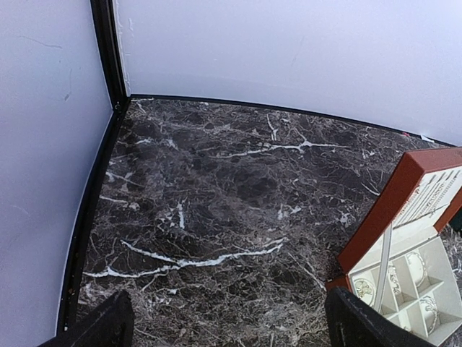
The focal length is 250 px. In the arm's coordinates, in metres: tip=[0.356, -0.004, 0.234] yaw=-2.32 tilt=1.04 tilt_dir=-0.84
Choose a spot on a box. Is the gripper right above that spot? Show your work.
Box: pixel (414, 283)
Going straight down, the gripper lands at: (202, 319)
Error right in the image ≈ 0.324 m
Error up in the image ≈ 0.013 m
Image right, in the arm's axes = (cos(yaw), sin(yaw)) = (cos(-2.32), sin(-2.32)) = (-0.681, -0.732)
Image up, in the arm's axes = (-sin(yaw), cos(yaw)) = (0.732, -0.681)
Move = error right × image right + error up × image up = 0.324 × (-0.681, -0.732) + 0.013 × (0.732, -0.681) = (-0.211, -0.246) m
New position = tip + move = (0.356, -0.004) + (-0.211, -0.246) = (0.145, -0.250) m
Distance to move = √((-0.211)² + (-0.246)²) = 0.324 m
Lined up (within 0.02 m)? 0.324 ≥ 0.02, so no
